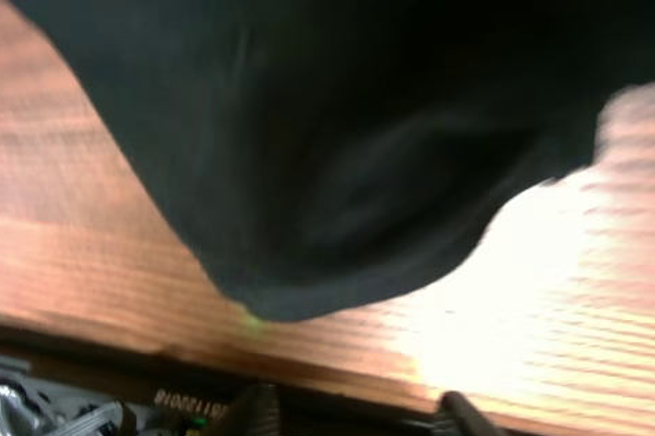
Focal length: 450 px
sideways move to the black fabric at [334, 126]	6 millimeters to the left
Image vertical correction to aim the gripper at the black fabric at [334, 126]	Up
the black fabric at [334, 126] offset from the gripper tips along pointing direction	50 millimeters
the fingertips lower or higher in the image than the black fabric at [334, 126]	Lower
